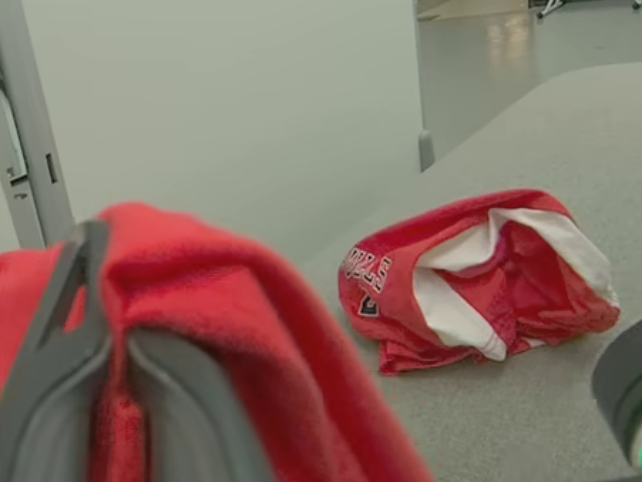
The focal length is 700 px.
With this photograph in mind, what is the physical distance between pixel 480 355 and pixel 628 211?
0.891ft

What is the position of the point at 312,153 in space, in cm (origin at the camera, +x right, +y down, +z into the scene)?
(-1.4, -14.6, 121.1)

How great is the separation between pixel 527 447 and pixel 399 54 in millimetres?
1065

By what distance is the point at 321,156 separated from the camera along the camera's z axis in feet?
4.054

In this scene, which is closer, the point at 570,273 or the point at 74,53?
the point at 570,273

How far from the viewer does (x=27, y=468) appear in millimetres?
63

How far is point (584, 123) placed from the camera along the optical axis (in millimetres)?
1002

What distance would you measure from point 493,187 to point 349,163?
1.670 feet

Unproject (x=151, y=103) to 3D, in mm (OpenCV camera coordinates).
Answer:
(-208, -176, 873)

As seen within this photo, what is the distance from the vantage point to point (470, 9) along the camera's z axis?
468.0 centimetres

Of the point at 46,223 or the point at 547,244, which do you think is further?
the point at 46,223

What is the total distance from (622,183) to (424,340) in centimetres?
36.8

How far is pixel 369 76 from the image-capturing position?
1345 millimetres

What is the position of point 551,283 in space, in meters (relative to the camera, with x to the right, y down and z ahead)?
(0.149, 0.027, 0.541)

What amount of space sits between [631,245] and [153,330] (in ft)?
2.159

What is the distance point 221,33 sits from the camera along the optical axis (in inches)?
38.36

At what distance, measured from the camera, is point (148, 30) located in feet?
2.801

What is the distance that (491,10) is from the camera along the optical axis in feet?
14.626

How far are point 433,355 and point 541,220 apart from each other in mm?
118

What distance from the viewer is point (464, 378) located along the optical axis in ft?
1.789
